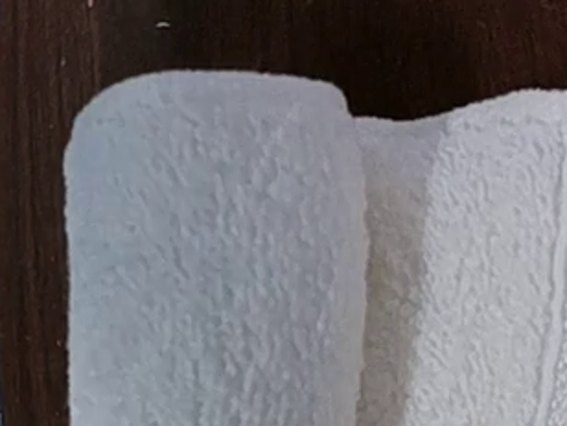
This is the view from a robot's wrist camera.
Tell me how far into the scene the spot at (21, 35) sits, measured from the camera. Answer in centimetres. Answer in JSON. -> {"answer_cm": 18.1}
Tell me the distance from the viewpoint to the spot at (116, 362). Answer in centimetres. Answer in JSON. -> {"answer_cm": 7.5}
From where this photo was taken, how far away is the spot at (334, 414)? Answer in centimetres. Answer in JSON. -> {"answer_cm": 7.7}
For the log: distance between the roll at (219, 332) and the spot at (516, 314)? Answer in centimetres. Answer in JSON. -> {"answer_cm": 3.9}
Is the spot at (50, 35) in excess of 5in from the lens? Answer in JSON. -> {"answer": true}
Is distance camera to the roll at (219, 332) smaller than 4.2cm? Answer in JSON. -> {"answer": false}
